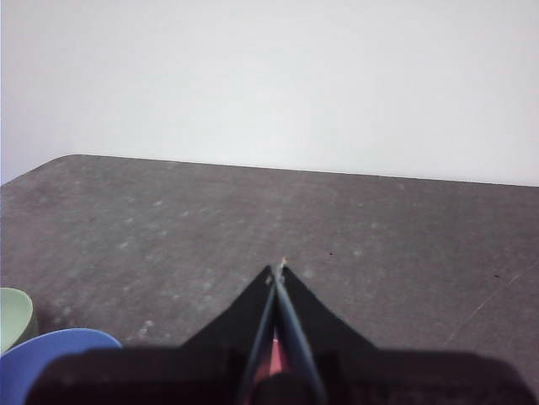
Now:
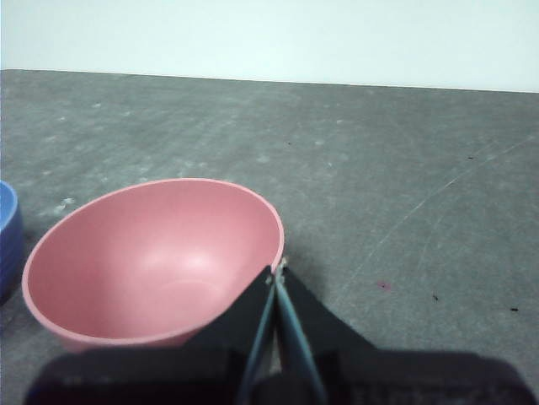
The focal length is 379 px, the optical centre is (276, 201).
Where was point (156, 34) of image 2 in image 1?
[206, 130]
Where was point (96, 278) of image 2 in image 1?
out of view
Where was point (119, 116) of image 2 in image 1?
[178, 218]
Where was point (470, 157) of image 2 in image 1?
[497, 275]
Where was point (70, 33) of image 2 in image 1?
[130, 127]
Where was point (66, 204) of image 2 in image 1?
[147, 327]
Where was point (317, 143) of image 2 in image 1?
[355, 253]
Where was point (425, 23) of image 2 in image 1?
[451, 126]
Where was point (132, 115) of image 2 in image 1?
[190, 215]
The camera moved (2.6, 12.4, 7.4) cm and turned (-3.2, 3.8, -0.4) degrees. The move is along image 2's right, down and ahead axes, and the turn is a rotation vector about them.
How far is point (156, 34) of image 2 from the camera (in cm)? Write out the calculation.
In image 1: (206, 130)
Lens distortion: small
Corrected for the turn = (206, 130) rotated by (3.2, -3.8, 0.4) degrees = (179, 106)
Shift in y = 106 − 34 = 72 px
Pixels from centre = 106 − 201 = -95 px
Depth = (focal length × move down − pixels from centre × move ahead) / shift = (379 × 12.4 − (-95) × 7.4) / 72 = (4699.6 − (-703)) / 72 = 5402.6 / 72 = 75.0 cm
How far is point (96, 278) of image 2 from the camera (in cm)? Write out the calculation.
In image 1: out of view, so can't triangulate
Depth ≈ 24.0 cm
